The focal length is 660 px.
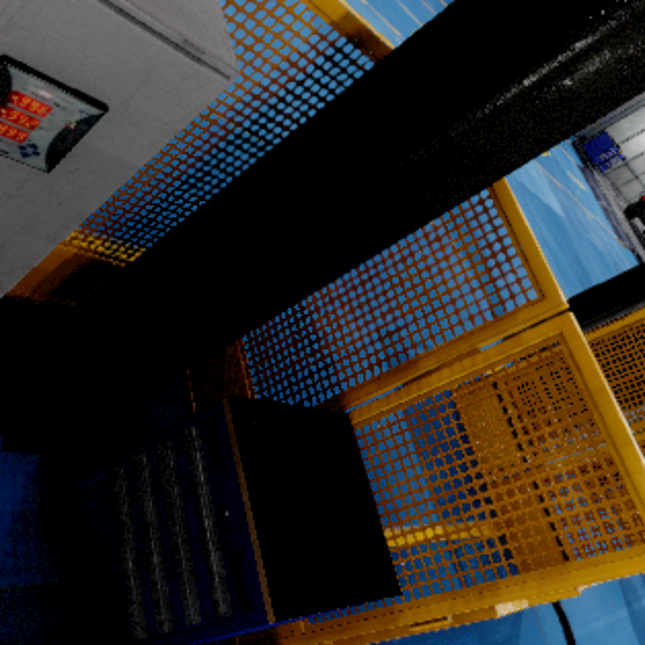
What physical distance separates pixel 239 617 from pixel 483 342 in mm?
1525

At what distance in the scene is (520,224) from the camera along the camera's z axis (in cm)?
297

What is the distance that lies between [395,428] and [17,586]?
12.6ft

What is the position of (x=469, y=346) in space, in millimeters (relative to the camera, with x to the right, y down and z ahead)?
(622, 100, 3010)

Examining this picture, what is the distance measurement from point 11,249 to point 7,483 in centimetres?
155

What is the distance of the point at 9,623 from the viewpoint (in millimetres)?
2639

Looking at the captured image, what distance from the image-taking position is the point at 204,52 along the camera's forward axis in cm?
142

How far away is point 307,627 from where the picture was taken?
327 centimetres

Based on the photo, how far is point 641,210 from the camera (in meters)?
31.0

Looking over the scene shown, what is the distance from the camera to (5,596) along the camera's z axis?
2672 millimetres

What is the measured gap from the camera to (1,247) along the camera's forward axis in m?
1.78

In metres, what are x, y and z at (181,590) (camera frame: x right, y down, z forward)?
(-0.53, 0.99, 2.40)

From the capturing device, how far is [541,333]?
2838 millimetres

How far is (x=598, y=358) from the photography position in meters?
6.63

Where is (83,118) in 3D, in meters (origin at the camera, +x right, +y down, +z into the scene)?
(-0.55, -0.46, 1.42)
